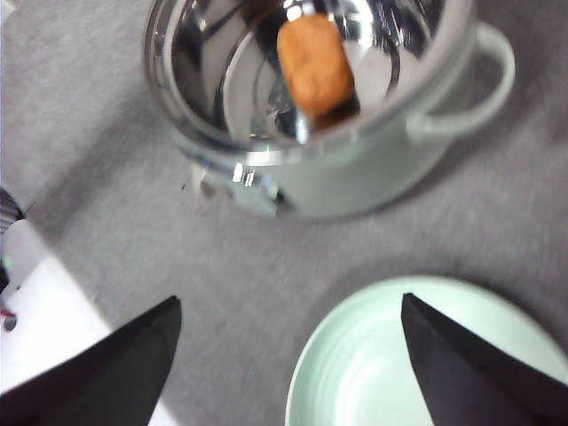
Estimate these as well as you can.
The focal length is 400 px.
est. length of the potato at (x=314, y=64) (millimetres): 77
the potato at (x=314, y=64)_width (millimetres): 49
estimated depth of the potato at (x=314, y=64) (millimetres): 300
